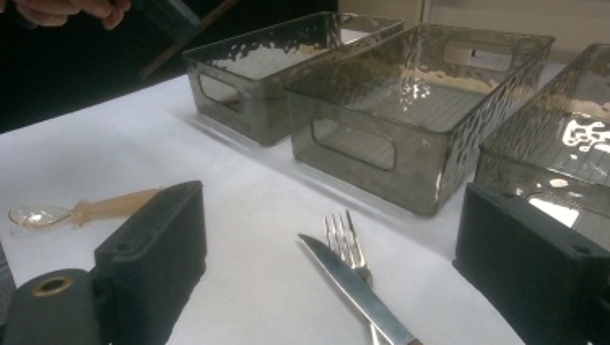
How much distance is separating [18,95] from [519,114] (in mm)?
1171

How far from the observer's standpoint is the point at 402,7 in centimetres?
157.9

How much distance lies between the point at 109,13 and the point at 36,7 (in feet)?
0.172

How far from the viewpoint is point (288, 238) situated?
0.888 ft

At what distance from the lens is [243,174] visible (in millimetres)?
344

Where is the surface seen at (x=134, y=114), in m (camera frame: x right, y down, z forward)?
(-0.232, -0.078, 0.475)

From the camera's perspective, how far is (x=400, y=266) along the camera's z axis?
243 millimetres

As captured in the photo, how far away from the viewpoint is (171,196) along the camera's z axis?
8.3 centimetres

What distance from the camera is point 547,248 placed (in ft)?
0.238

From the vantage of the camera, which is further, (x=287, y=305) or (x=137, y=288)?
(x=287, y=305)

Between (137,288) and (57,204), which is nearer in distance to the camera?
(137,288)

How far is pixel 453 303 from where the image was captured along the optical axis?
21.6 cm

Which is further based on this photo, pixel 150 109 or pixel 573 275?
pixel 150 109

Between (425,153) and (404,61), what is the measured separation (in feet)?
0.861

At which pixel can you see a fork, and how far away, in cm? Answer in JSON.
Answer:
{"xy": [344, 230], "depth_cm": 27.4}

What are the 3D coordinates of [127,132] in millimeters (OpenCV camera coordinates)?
(-221, -50, 435)

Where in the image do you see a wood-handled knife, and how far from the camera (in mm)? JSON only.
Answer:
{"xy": [353, 282], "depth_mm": 224}

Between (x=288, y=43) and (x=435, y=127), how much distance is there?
26.9cm

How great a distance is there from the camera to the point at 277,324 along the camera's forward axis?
212 millimetres
